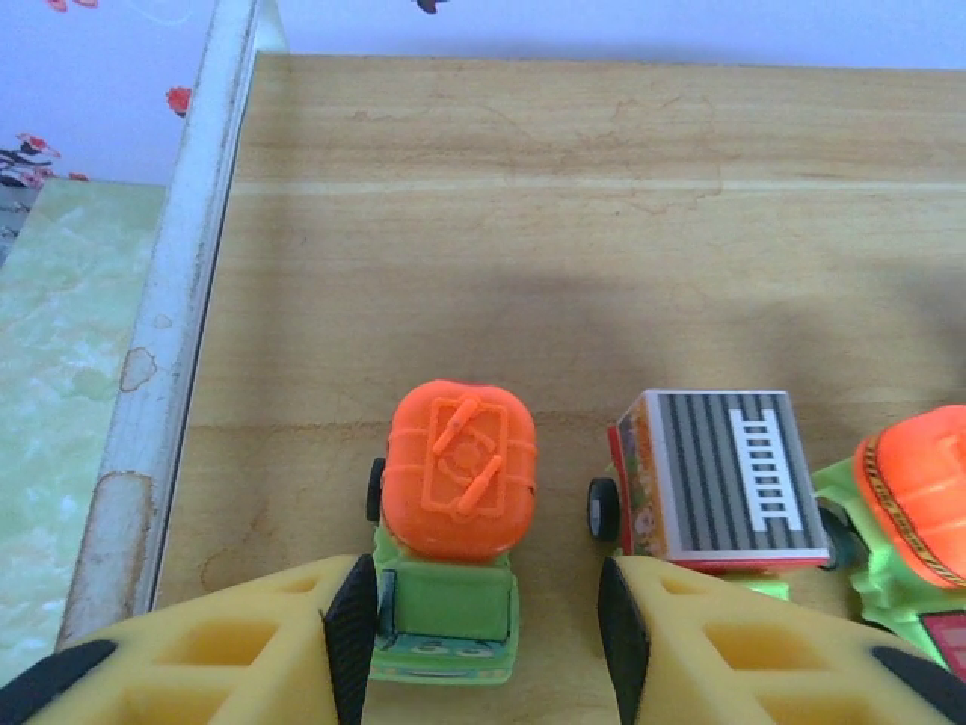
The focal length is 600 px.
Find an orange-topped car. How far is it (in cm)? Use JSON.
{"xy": [450, 502], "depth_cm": 9.7}
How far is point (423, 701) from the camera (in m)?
0.11
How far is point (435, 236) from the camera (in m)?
0.16
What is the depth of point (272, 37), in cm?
18.3
